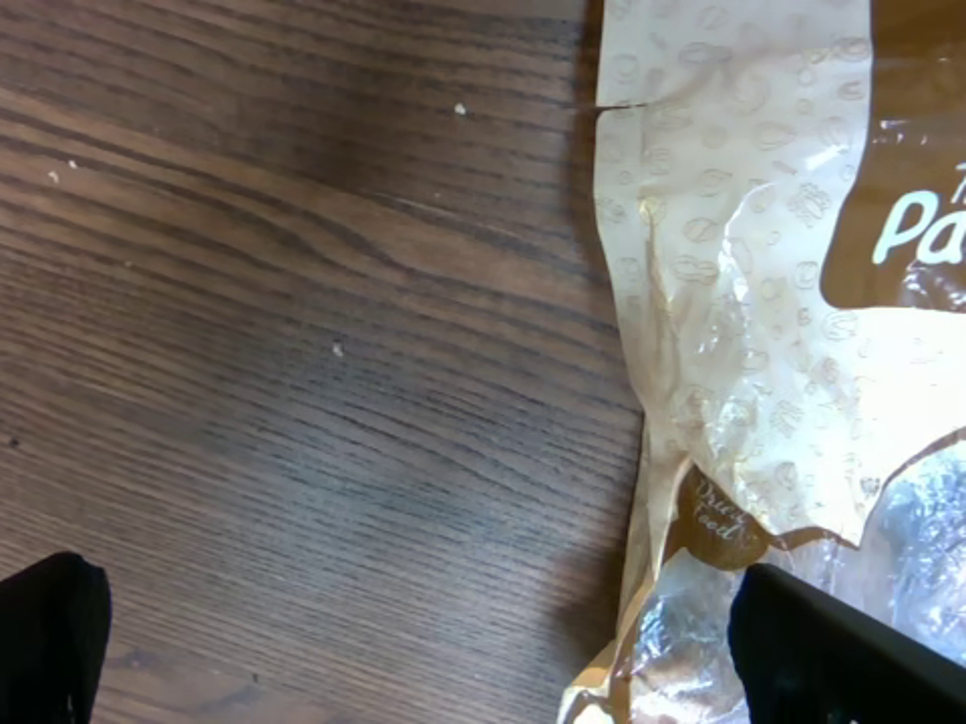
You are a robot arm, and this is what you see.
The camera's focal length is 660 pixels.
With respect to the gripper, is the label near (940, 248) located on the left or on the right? right
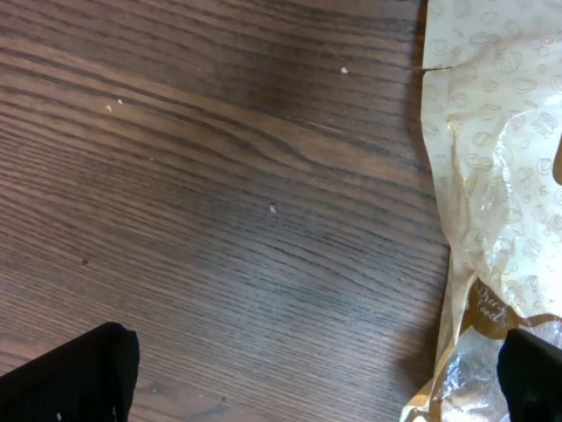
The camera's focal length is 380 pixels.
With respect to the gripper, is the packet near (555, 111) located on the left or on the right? right
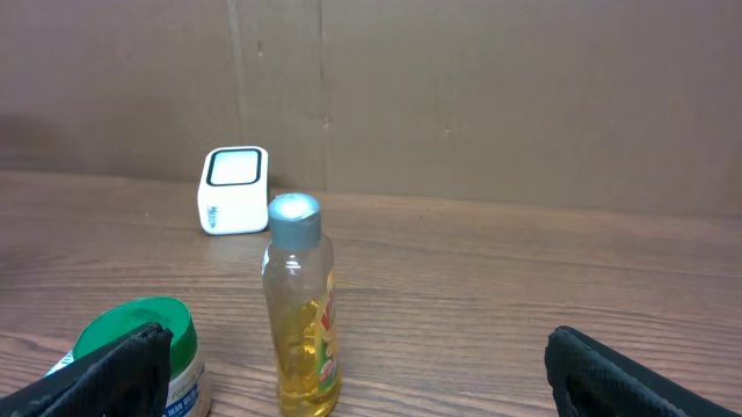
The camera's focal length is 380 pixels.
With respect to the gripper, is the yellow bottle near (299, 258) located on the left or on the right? left
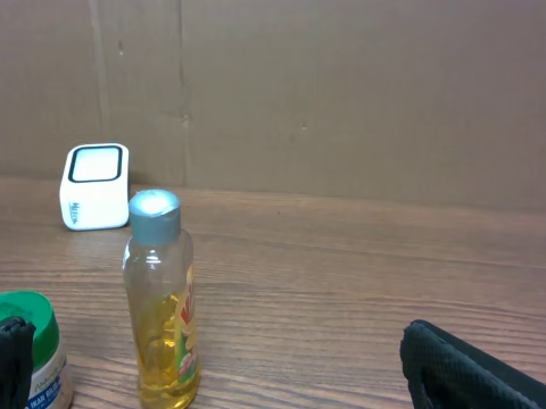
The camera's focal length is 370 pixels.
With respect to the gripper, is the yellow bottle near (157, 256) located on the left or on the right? left
